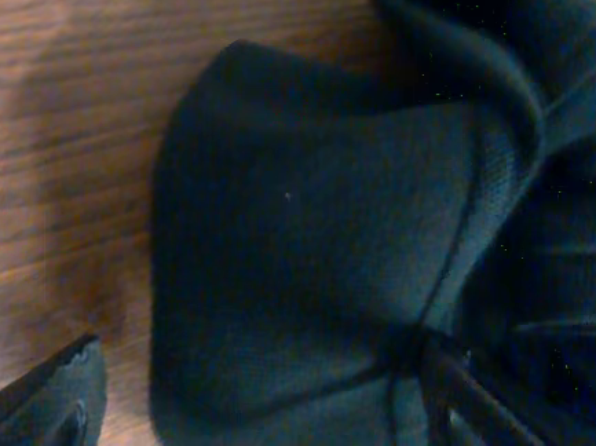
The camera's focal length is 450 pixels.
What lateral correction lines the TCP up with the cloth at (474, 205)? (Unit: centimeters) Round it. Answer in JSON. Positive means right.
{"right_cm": 4}

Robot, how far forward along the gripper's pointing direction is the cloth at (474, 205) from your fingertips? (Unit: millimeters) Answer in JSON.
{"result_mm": 7}

